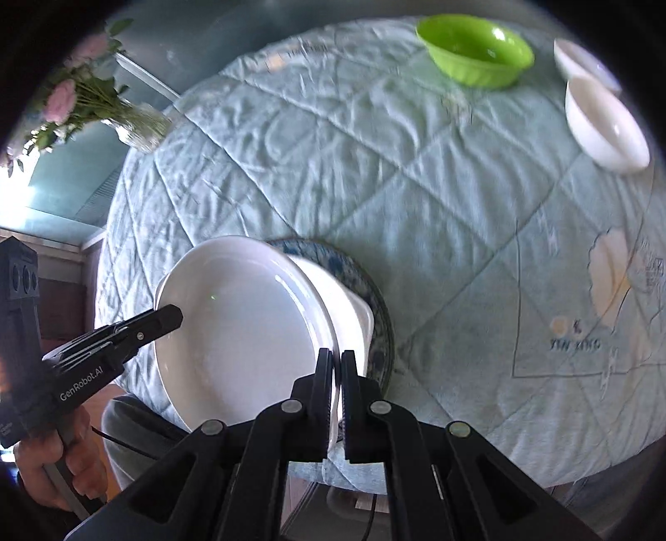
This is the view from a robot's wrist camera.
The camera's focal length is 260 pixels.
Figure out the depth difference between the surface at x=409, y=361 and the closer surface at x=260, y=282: 24 millimetres.
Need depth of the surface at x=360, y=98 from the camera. 217 millimetres.
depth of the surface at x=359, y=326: 164 millimetres.
